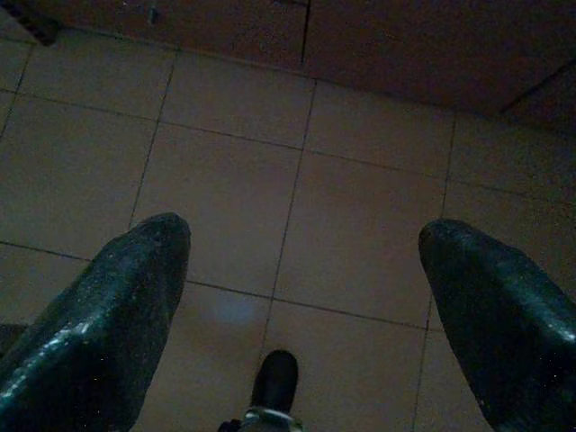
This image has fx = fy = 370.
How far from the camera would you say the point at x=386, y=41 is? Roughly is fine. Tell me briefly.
About 22 inches.
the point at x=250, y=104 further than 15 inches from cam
yes
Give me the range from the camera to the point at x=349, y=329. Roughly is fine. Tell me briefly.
Depth: 27 inches.
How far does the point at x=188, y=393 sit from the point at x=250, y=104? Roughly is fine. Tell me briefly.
Looks like 22 inches.
